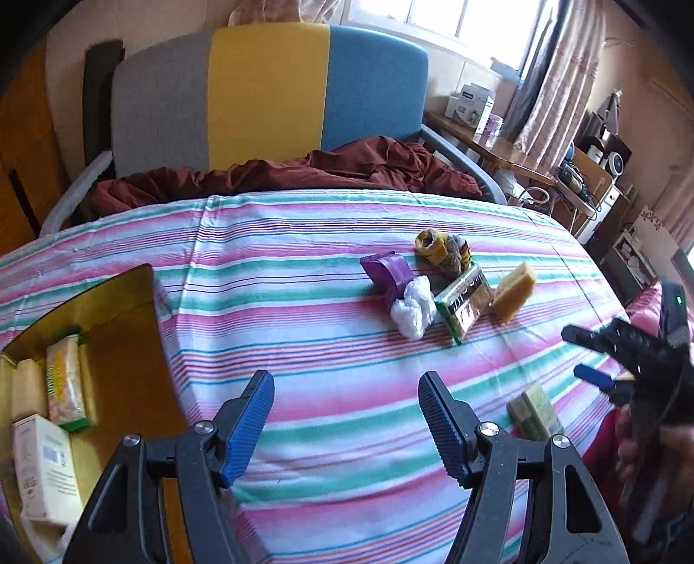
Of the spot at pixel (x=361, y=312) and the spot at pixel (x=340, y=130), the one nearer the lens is the spot at pixel (x=361, y=312).
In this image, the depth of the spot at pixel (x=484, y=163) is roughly 0.793 metres.
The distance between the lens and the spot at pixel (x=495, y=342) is 0.277 metres.
